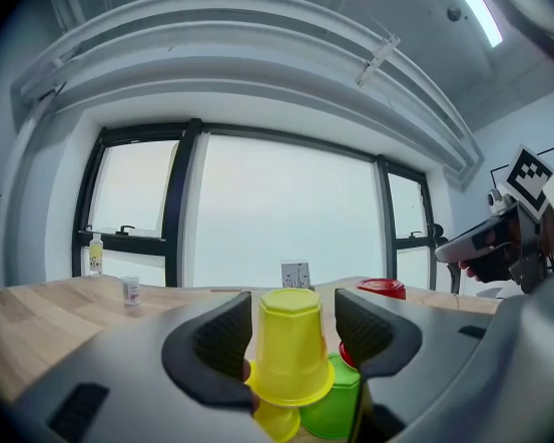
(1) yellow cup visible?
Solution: Yes.
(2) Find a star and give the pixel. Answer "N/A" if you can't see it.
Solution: N/A
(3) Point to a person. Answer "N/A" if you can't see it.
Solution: N/A
